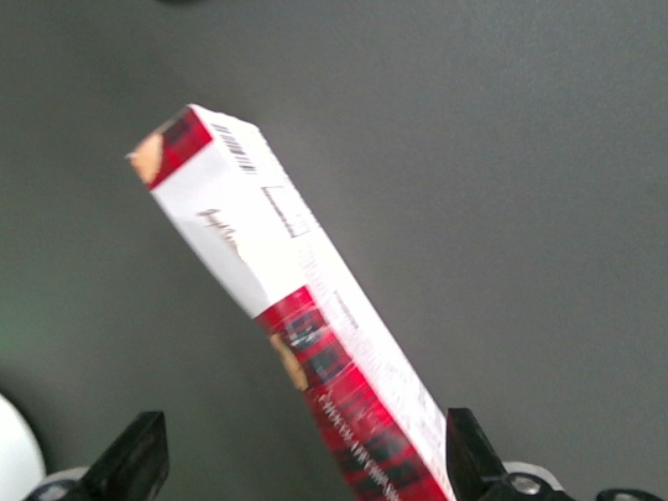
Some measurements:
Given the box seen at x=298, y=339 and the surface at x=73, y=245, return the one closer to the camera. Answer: The box seen at x=298, y=339
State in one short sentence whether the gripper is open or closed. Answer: The gripper is open, with its two jaws spread apart.
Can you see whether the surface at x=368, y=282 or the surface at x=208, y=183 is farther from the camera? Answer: The surface at x=368, y=282
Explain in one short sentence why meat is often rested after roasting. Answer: Resting lets the juices settle back through the meat so fewer run out when it is carved.
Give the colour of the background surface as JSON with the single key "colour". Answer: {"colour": "grey"}
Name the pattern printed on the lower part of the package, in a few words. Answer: Tartan plaid checks
